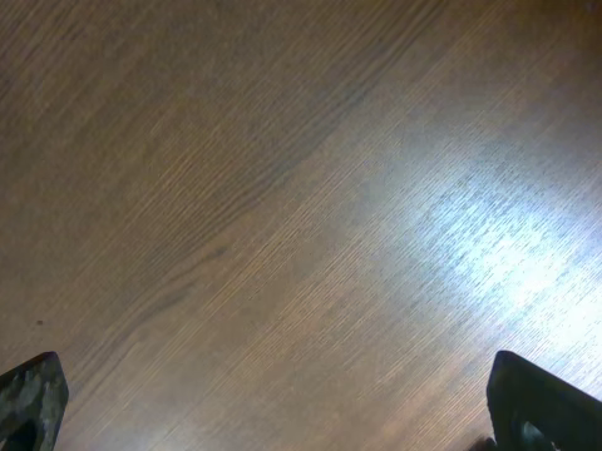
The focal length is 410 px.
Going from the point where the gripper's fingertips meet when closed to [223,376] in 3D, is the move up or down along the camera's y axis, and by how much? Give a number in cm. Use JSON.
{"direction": "down", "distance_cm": 9.2}

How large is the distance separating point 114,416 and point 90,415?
0.063ft

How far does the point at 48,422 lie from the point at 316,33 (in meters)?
0.277

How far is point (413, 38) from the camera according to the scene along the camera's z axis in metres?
0.298

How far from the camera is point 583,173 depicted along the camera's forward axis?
1.137 feet

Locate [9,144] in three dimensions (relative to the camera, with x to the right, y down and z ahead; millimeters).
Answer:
(-202, -56, 269)

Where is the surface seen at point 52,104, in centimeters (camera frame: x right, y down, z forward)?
(-17.1, -8.3, 26.8)

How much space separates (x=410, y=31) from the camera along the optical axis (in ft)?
0.974

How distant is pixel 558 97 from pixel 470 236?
0.416ft

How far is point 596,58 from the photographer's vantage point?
32.4 centimetres

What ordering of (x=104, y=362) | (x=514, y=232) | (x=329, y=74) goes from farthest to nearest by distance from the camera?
(x=514, y=232) → (x=104, y=362) → (x=329, y=74)

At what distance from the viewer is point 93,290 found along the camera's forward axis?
303 mm

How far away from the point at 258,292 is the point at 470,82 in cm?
23.0

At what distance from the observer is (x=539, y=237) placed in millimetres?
354

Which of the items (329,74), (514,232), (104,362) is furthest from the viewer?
(514,232)

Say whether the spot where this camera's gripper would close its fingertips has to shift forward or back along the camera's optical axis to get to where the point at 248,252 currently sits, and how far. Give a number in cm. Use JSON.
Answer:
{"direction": "forward", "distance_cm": 22.1}

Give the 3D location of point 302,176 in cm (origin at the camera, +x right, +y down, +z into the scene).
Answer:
(0.1, -3.7, 30.8)

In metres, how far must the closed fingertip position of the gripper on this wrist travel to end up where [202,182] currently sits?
0.224

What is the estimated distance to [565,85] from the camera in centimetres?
32.6

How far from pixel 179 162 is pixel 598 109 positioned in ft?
1.090

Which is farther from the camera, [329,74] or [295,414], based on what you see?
[295,414]

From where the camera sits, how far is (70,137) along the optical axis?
27.5cm

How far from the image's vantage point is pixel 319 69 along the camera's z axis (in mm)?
292

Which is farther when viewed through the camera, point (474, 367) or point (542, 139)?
point (474, 367)

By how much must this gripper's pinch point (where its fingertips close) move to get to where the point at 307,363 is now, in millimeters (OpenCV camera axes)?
(11, 84, 253)
